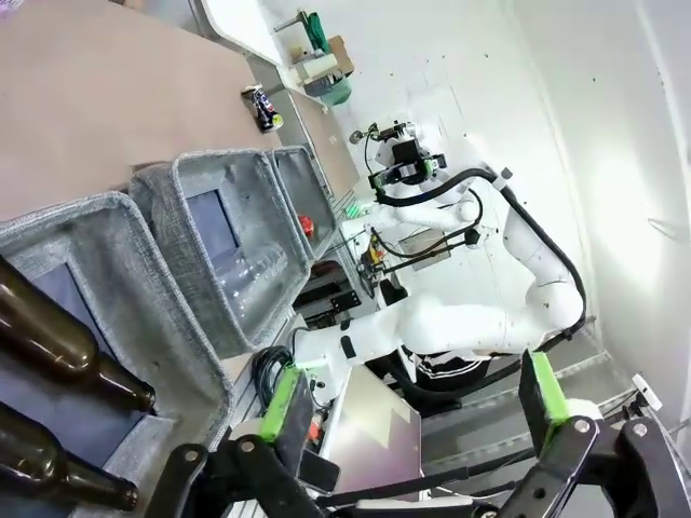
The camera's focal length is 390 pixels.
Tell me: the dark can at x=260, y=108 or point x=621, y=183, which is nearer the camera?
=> dark can at x=260, y=108
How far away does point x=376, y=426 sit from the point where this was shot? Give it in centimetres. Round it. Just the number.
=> 115
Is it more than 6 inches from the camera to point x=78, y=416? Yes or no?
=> yes
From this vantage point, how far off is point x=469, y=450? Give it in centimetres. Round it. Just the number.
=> 238
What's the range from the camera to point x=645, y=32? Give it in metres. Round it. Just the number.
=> 1.34
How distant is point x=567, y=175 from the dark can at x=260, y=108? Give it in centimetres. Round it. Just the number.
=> 278
